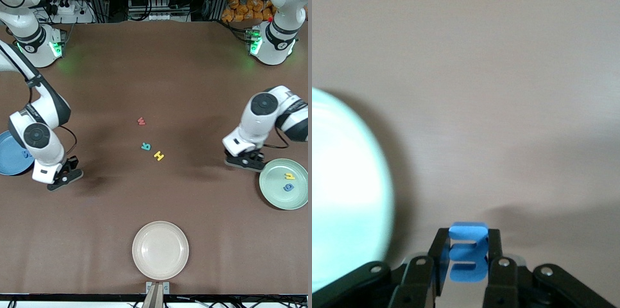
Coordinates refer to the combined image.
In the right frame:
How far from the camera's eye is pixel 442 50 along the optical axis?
0.211 m

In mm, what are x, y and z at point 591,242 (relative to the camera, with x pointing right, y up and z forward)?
(98, -69, 187)

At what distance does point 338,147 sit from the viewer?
22.2cm

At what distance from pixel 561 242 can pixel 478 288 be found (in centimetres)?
7.9

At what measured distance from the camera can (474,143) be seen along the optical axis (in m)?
0.206

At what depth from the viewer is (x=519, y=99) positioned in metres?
0.198

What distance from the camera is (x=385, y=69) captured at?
0.727 ft

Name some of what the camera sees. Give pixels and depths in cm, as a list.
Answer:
- small blue letter (467, 251): 14.1 cm
- plate (334, 192): 22.6 cm

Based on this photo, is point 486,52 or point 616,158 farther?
point 486,52

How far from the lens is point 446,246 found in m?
0.145

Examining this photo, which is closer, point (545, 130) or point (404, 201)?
point (545, 130)

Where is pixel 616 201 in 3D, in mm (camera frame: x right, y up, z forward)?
(116, -37, 183)

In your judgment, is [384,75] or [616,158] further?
[384,75]

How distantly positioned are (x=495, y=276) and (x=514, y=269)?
11mm

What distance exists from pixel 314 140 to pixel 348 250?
0.101 metres

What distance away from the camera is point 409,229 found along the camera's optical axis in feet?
0.711

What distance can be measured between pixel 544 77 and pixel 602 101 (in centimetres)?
4.8

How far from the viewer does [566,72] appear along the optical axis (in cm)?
19.1
